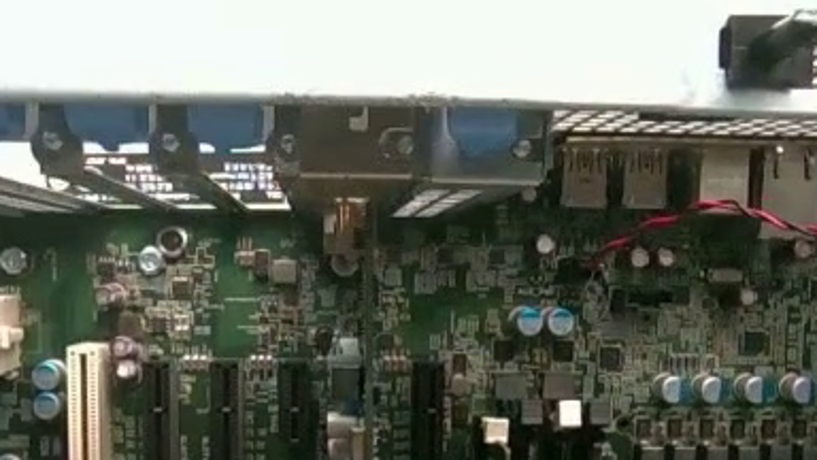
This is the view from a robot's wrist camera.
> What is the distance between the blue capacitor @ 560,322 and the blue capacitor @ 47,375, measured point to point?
154 millimeters
